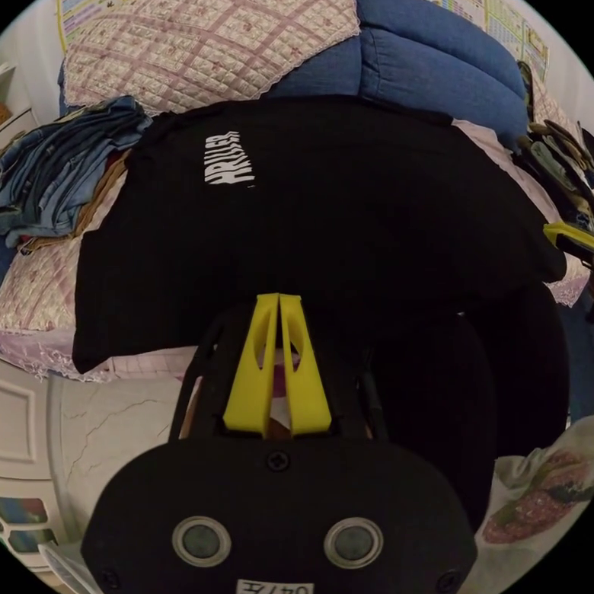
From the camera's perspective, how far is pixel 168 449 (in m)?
0.04

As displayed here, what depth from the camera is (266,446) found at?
0.05 m

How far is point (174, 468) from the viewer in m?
0.04

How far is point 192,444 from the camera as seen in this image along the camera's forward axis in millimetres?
47

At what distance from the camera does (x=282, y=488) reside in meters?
0.04

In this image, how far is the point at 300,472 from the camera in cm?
4.4

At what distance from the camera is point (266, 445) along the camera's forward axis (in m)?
0.05

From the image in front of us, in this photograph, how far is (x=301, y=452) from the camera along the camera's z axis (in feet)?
0.16

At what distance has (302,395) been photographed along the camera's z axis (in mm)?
71
